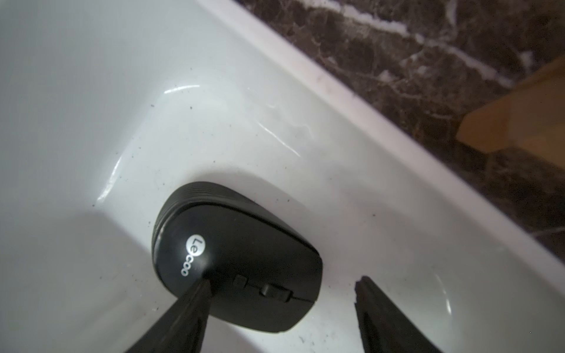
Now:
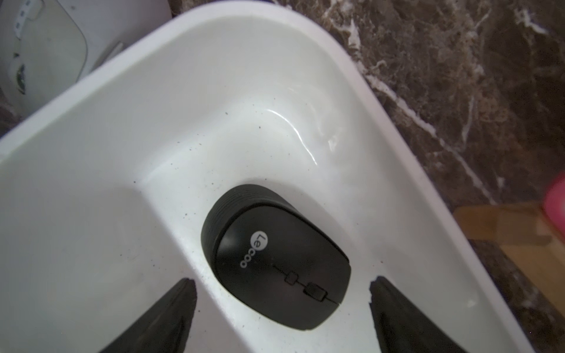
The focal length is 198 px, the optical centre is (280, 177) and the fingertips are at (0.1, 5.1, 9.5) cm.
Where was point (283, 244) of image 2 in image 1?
[223, 246]
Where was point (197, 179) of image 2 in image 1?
[148, 184]
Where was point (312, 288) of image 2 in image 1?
[270, 289]
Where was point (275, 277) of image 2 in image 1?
[221, 282]
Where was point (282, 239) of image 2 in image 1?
[222, 240]
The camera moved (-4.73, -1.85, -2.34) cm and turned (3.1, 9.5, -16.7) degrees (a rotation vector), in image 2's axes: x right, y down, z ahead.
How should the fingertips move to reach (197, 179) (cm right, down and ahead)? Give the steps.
Same point in image 1: (148, 184)
Lens distortion: small
With the camera's turn undone = (148, 184) rotated by (-3.1, -9.5, 16.7) degrees = (98, 148)
Disparity in x = 98 - 197 = -99 px
Pixels from centre = 98 - 280 = -182 px
Depth = (focal length × move right - pixels from centre × move ahead) / disparity = (198 × (-4.73) - (-182) × (-2.34)) / (-99) = (-936.54 - 425.88) / (-99) = -1362.42 / (-99) = 13.8 cm
Right of the camera = (x - centre x) × depth / focal length = (197 - 280) × 13.8 / 198 = -5.8 cm
Down from the camera = (y - centre y) × depth / focal length = (179 - 177) × 13.8 / 198 = 0.1 cm
Offset = (right, down, depth) - fingertips = (-5.8, 0.1, 13.8) - (0.1, 5.1, 9.5) = (-5.9, -5.0, 4.3) cm
Is that point where the fingertips would close? no
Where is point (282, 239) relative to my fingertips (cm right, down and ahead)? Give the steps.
Same point in image 1: (222, 240)
Lens distortion: small
With the camera's turn undone = (222, 240) rotated by (-3.1, -9.5, 16.7) degrees = (164, 231)
Disparity in x = 164 - 282 = -118 px
Pixels from centre = 164 - 280 = -116 px
Depth = (focal length × move right - pixels from centre × move ahead) / disparity = (198 × (-4.73) - (-116) × (-2.34)) / (-118) = (-936.54 - 271.44) / (-118) = -1207.98 / (-118) = 10.2 cm
Right of the camera ≈ 0.1 cm
Down from the camera ≈ 3.0 cm
Offset = (right, down, depth) - fingertips = (0.1, 3.0, 10.2) - (0.1, 5.1, 9.5) = (0.0, -2.1, 0.7) cm
Is that point where the fingertips would close? no
